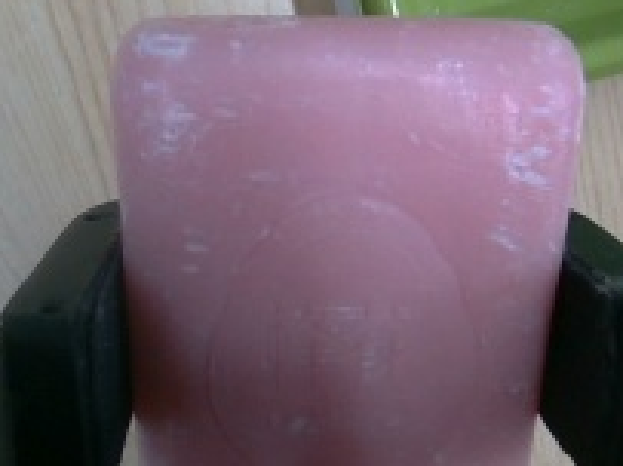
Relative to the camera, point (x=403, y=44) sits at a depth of 6.1 centimetres.
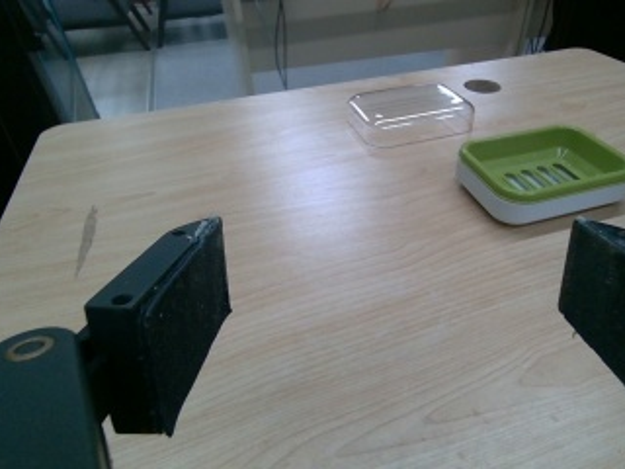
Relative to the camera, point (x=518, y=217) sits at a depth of 31.9 centimetres.
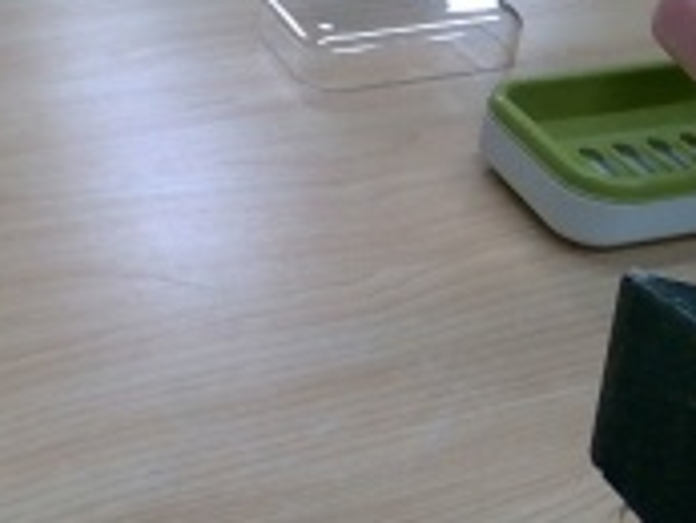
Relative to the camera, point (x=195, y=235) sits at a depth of 36.7 centimetres.
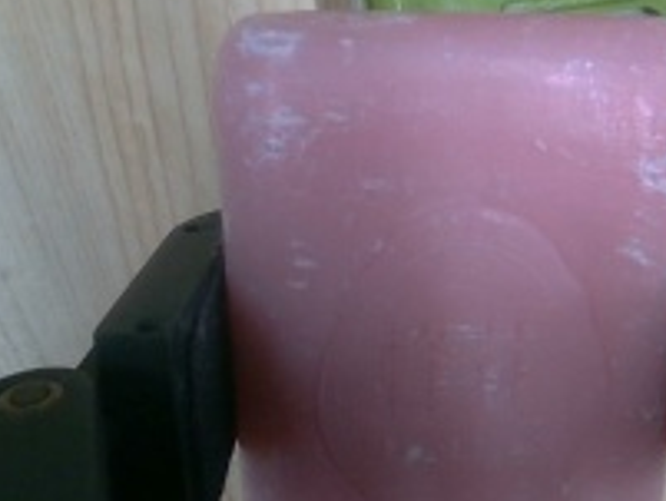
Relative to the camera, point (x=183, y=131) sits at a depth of 16.3 centimetres.
